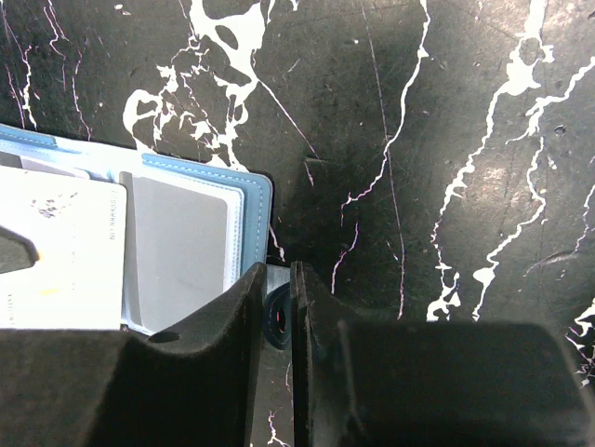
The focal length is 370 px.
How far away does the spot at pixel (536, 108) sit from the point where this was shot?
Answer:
108 millimetres
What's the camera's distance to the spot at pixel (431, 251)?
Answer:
138 millimetres
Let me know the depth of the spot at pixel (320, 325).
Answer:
82 millimetres
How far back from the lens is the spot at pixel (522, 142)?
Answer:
114 millimetres
